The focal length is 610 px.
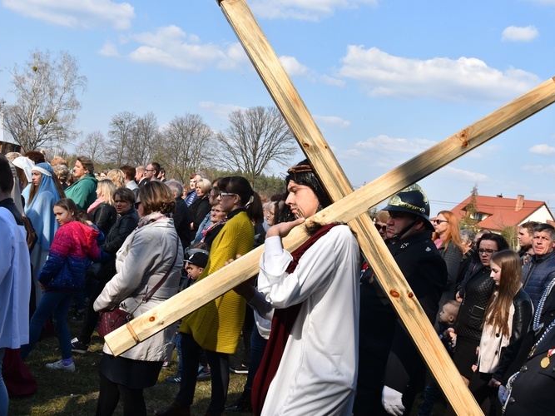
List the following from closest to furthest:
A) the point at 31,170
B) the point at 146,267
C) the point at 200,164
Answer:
the point at 146,267 → the point at 31,170 → the point at 200,164

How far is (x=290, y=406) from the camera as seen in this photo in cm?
281

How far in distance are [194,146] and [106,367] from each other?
185 ft

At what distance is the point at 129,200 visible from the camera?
8052 millimetres

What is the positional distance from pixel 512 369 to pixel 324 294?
2901 mm

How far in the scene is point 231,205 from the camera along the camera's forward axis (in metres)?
5.95

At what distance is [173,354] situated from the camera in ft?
26.8

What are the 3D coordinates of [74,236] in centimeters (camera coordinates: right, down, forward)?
(-228, 32, 692)

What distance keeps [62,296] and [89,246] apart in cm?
64

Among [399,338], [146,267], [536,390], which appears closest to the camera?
[536,390]

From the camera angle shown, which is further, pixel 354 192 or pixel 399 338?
pixel 399 338

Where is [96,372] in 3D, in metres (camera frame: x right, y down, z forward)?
(-2.07, 1.87, 7.03)

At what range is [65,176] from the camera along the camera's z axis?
10.3m

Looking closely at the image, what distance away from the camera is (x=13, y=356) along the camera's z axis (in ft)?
19.6

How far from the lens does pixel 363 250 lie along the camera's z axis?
9.21 ft

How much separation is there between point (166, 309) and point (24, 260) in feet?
7.83

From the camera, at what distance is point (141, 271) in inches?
182

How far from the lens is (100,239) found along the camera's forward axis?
28.8 ft

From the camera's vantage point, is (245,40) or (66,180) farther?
(66,180)

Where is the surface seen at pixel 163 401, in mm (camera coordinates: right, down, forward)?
(-1176, 1997, 6361)

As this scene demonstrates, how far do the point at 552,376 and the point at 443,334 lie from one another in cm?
427

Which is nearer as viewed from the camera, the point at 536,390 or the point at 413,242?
the point at 536,390

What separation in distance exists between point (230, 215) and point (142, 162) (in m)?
55.8
